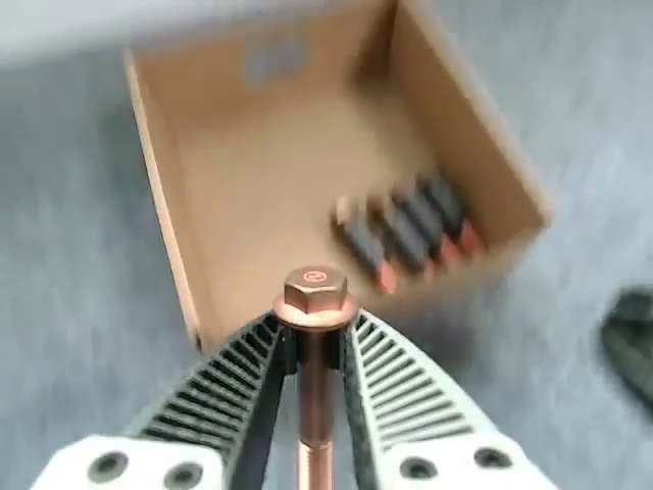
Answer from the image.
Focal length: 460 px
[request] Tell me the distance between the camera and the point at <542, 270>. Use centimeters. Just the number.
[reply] 27.6
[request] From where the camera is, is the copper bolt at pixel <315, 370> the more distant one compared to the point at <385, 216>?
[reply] No
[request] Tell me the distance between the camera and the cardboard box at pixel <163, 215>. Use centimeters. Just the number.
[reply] 22.1
